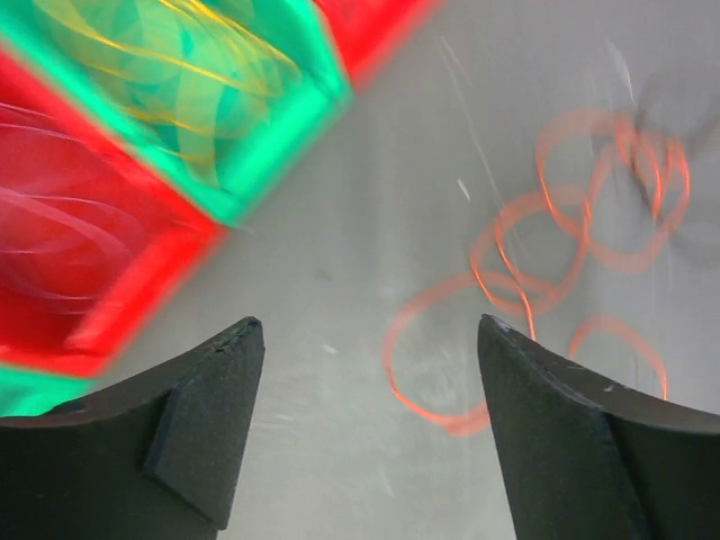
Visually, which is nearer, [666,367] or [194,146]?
[194,146]

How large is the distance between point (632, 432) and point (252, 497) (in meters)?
0.31

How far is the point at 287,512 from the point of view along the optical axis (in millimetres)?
320

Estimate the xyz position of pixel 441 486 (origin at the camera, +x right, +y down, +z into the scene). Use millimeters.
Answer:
(60, 172, 348)

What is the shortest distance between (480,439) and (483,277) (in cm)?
13.2

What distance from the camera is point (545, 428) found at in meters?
0.09

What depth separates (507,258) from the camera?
350 millimetres

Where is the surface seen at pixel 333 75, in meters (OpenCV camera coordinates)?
(-0.020, -0.118, 0.266)

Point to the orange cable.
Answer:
(529, 281)

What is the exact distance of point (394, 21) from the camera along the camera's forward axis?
0.28m

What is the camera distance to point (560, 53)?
13.78 inches

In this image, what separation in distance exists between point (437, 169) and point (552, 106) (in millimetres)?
113

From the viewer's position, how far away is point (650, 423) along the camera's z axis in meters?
0.06

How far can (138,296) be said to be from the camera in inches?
9.98

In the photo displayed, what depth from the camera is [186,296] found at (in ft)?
0.97

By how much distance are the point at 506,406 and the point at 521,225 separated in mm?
260

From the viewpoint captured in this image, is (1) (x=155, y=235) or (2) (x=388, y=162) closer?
(1) (x=155, y=235)

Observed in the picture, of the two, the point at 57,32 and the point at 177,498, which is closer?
the point at 177,498
